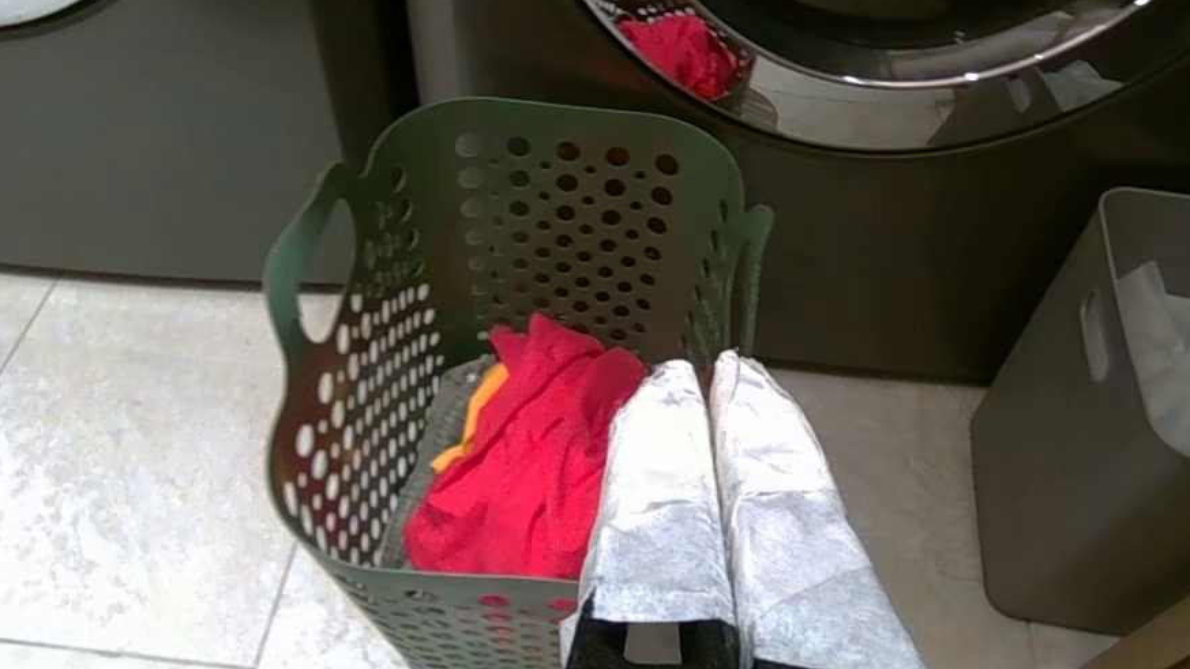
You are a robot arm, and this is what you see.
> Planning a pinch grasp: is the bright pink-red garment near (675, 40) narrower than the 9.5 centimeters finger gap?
yes
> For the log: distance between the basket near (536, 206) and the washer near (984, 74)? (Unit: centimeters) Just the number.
36.4
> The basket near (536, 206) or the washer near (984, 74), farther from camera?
basket
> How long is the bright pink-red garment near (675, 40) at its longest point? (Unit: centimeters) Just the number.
7.4
